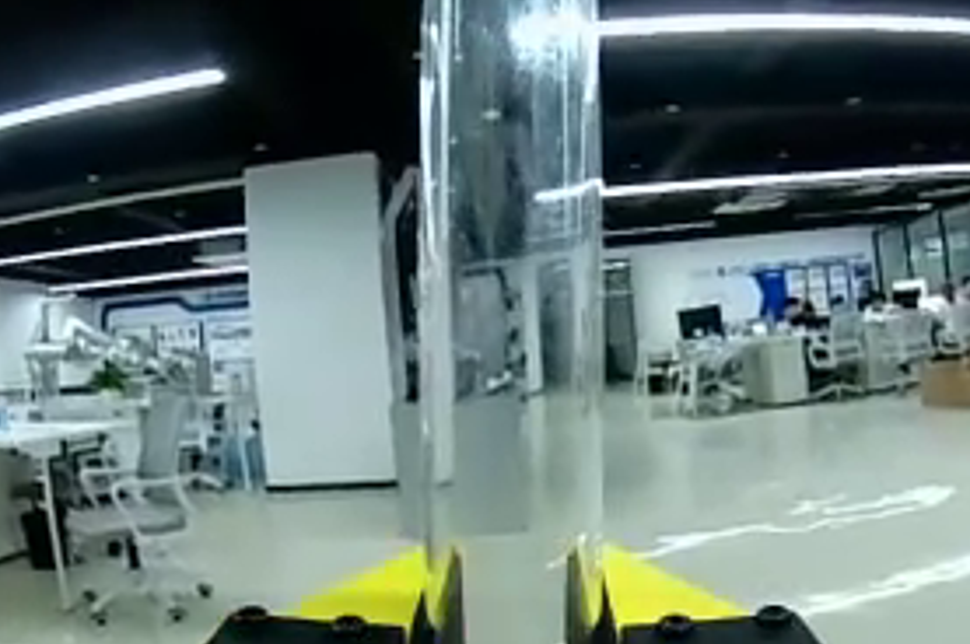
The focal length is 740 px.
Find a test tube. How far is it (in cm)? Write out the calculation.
Position in the image: (506, 89)
Opposite edges: (425, 460), (600, 460)
Span in pixels = 600 - 425 = 175 px
True span ≈ 2.2 cm
Depth = focal length · true span / span in pixels = 740 · 2.2 / 175 = 9.3 cm
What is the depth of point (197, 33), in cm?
309.6
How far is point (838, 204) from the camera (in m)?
5.687
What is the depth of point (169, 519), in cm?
260.9
